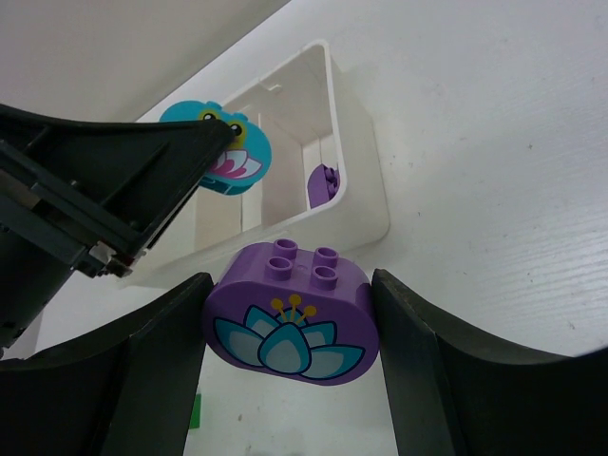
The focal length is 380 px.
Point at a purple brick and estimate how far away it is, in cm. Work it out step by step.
Position in the image: (288, 313)
Endpoints: (212, 292), (375, 327)
Size in pixels = √((375 - 212)² + (327 - 292)²) = 167 px
Actual size ≈ 5.3 cm
Depth = focal length · actual size / size in pixels = 380 · 5.3 / 167 = 12.1 cm
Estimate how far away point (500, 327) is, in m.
0.238
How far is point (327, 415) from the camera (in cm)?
29.1
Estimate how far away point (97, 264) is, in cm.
15.6
